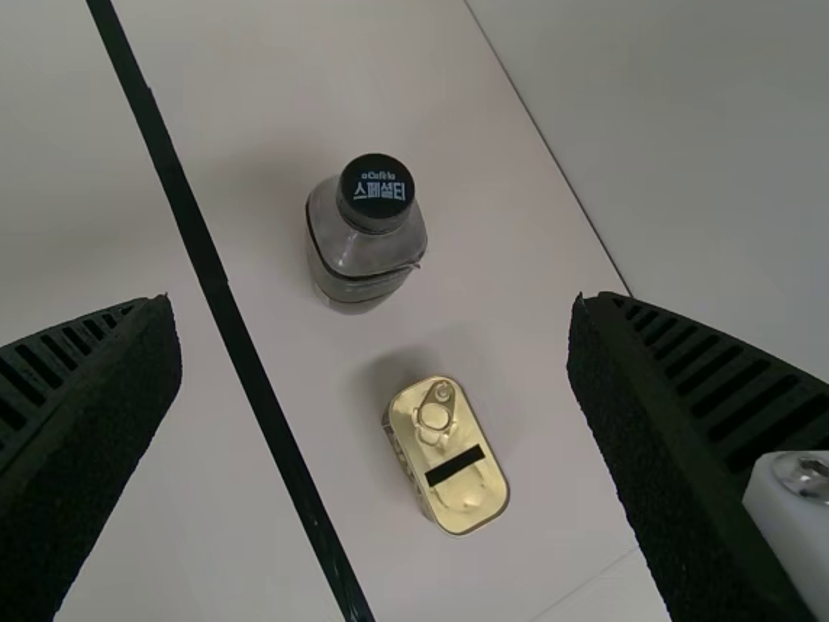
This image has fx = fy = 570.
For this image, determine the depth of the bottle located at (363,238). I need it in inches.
12.1
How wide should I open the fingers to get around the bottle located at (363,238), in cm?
6.8
